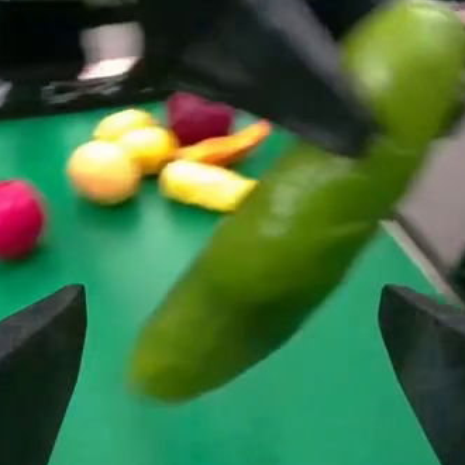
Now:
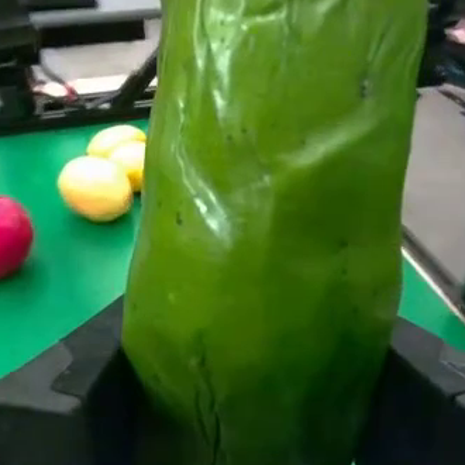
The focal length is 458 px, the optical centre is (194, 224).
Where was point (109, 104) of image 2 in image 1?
[115, 89]
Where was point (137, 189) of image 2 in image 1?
[148, 174]
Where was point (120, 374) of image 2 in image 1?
on the gripper
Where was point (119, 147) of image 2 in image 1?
[126, 131]
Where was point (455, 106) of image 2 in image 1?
hidden
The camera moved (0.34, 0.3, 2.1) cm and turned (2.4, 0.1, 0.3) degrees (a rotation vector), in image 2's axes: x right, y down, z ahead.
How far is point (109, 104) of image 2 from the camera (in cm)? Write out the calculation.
Match in image 1: (115, 89)
Lens distortion: small
Corrected for the turn = (115, 89) rotated by (-2.4, -0.1, -0.3) degrees = (114, 110)
Parallax in y = 110 - 104 = 6 px, too small to triangulate
Estimated depth ≈ 63.5 cm
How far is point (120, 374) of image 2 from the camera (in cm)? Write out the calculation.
Match in image 1: it moves with the camera, so can't triangulate
Estimated depth ≈ 7.4 cm
